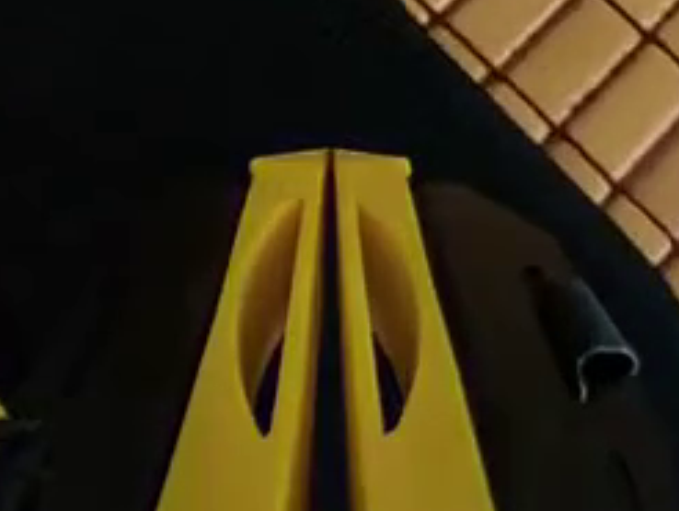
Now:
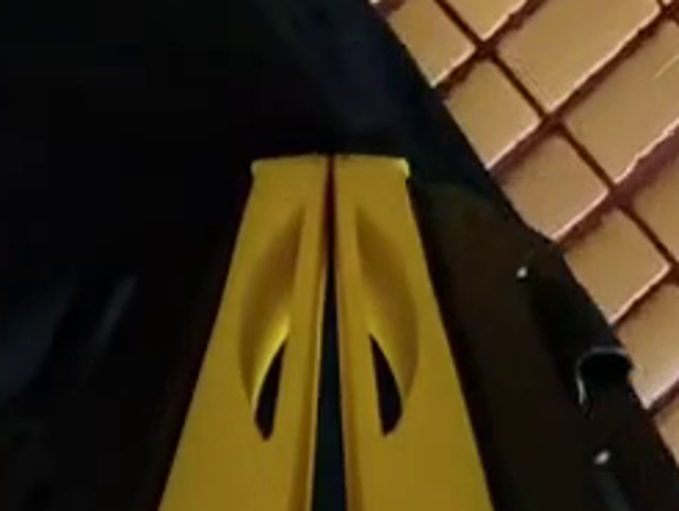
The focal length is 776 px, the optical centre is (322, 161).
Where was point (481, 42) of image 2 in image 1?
[643, 32]
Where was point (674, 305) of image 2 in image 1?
out of view
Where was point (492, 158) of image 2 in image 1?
[663, 121]
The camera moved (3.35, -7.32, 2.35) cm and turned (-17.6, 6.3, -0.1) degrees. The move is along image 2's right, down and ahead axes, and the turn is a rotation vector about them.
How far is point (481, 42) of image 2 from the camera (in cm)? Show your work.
In image 1: (643, 32)
Lens distortion: too large to triangulate
Depth ≈ 17.6 cm
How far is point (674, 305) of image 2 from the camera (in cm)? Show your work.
In image 1: out of view, so can't triangulate
Depth ≈ 17.5 cm
